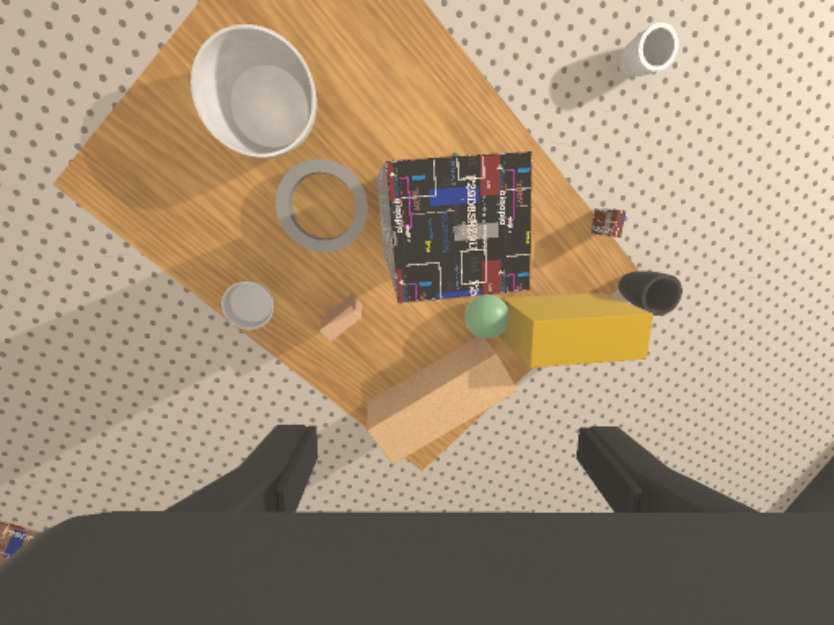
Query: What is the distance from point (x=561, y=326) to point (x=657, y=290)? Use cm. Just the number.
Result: 18.9
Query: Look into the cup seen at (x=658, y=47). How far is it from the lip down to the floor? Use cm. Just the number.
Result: 4.6
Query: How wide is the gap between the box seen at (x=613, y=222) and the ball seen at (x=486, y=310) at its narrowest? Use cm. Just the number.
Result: 14.9
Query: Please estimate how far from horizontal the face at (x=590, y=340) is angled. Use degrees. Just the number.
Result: 0
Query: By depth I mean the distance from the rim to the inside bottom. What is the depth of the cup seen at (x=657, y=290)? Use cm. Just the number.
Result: 6.1
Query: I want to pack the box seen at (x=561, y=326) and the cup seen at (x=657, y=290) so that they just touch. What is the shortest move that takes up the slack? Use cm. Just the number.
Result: 1.6
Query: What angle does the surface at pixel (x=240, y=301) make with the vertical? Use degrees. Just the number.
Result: 88
